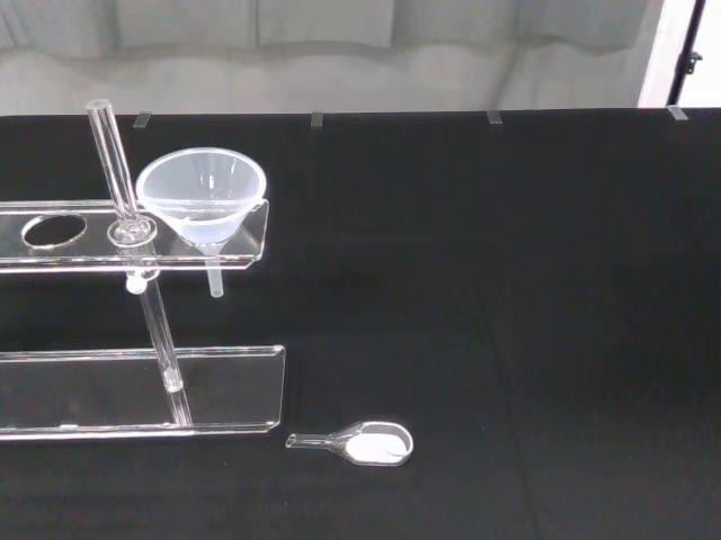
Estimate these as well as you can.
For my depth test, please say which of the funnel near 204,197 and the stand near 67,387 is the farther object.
The stand
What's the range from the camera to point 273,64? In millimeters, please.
1122 mm
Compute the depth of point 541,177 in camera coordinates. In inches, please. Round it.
36 in
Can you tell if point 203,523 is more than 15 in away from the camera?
Yes
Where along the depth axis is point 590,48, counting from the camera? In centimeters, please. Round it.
114 cm
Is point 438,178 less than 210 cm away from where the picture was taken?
Yes
